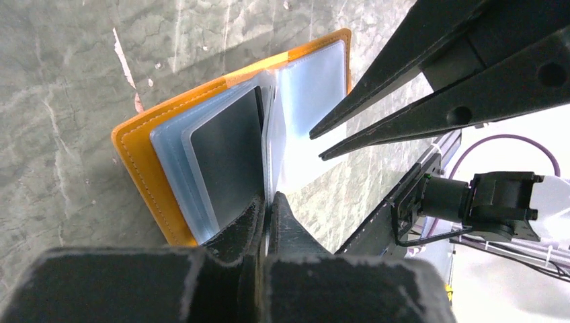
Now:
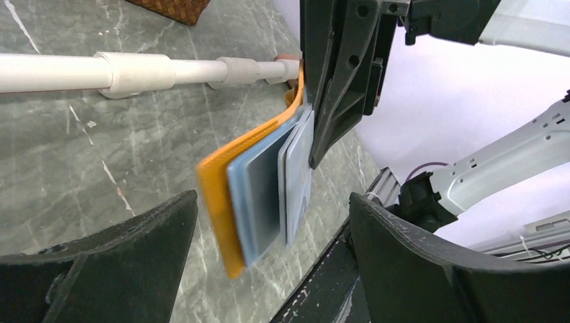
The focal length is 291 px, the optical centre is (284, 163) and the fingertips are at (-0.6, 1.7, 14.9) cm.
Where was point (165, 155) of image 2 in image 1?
[230, 43]
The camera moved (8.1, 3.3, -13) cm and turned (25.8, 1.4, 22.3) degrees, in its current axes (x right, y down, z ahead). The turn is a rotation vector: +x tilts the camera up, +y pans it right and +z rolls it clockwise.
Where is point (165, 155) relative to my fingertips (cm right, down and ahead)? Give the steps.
In image 1: (230, 43)
Lens distortion: small
Corrected for the turn = (230, 43) rotated by (-25.8, -1.4, -22.3) degrees = (211, 206)
Parallax in y = 206 - 155 = 51 px
Pixels from centre = 206 - 163 = 43 px
Depth = (focal length * move down - pixels from centre * move ahead) / parallax = (291 * 3.3 - 43 * (-13)) / 51 = (960.3 - (-559)) / 51 = 1519.3 / 51 = 29.8 cm
Right of the camera = (x - centre x) * depth / focal length = (165 - 284) * 29.8 / 291 = -12.2 cm
Down from the camera = (y - centre y) * depth / focal length = (155 - 163) * 29.8 / 291 = -0.8 cm
Offset = (right, down, depth) - fingertips = (-12.2, -0.8, 29.8) - (-0.6, 1.7, 14.9) = (-11.6, -2.5, 14.9) cm
Would closing now pinch that exact spot? no
